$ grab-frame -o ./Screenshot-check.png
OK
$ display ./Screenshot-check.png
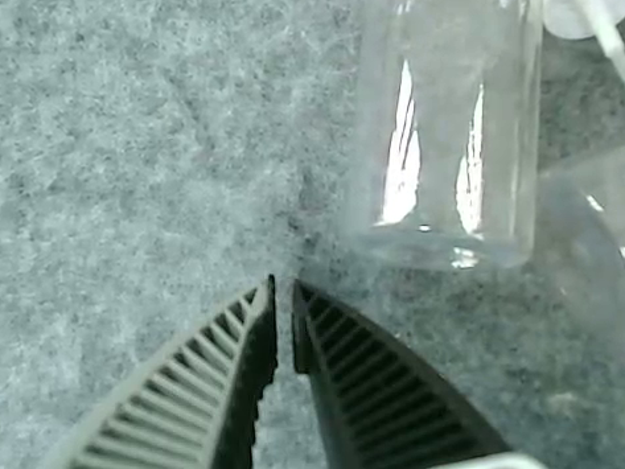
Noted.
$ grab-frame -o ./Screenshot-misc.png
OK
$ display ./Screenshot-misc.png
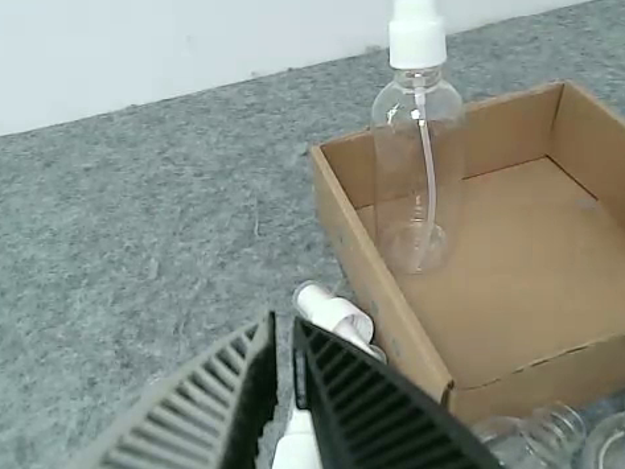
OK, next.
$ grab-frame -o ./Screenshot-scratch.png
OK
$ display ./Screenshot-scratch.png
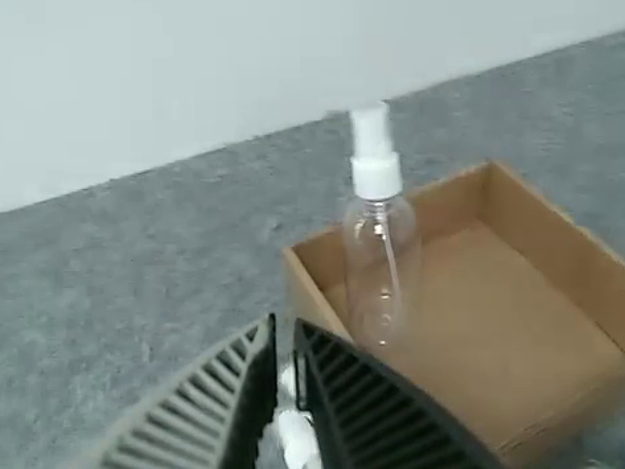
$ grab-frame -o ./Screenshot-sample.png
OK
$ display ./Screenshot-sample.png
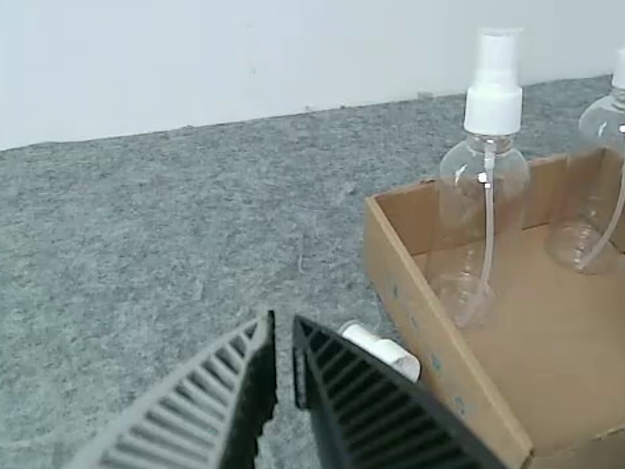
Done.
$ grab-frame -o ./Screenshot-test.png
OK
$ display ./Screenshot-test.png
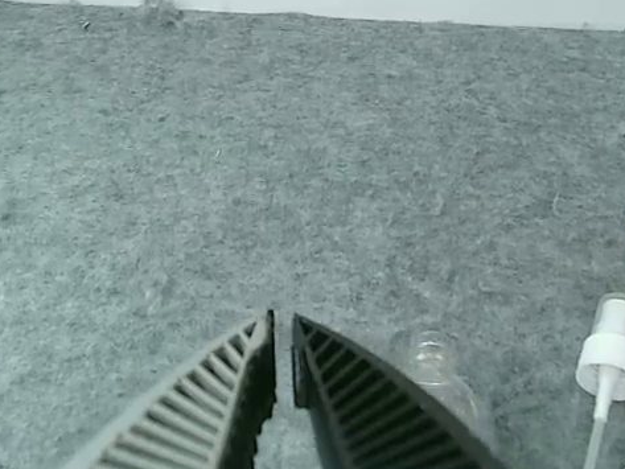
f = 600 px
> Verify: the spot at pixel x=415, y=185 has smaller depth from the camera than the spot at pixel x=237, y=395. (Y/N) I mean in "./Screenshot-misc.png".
N
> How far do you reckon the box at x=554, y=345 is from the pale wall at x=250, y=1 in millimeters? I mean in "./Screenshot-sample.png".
About 387 millimetres
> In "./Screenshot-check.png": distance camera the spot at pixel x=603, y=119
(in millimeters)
About 145 millimetres
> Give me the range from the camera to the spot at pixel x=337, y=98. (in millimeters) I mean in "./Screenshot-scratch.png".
About 495 millimetres
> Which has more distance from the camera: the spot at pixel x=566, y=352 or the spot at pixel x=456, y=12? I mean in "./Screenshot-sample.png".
The spot at pixel x=456, y=12
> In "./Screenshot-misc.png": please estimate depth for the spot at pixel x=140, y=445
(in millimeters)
About 91 millimetres
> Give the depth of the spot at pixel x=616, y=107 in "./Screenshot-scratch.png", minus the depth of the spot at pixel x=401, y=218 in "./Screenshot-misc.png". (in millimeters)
67 millimetres
